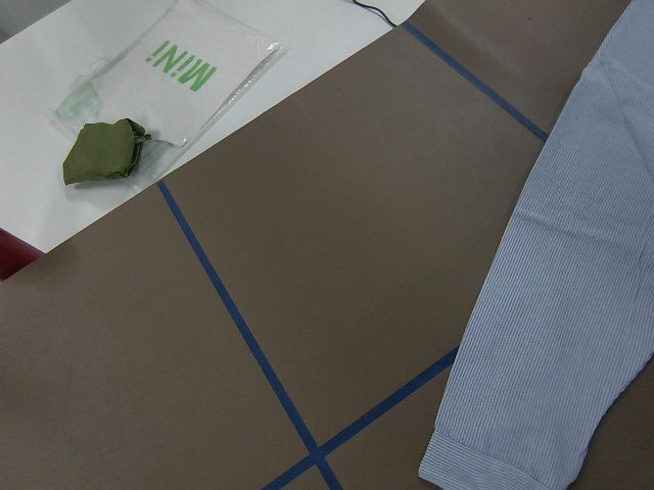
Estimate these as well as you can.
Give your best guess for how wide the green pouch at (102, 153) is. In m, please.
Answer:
0.125 metres
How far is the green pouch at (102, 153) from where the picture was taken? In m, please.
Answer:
0.760 metres
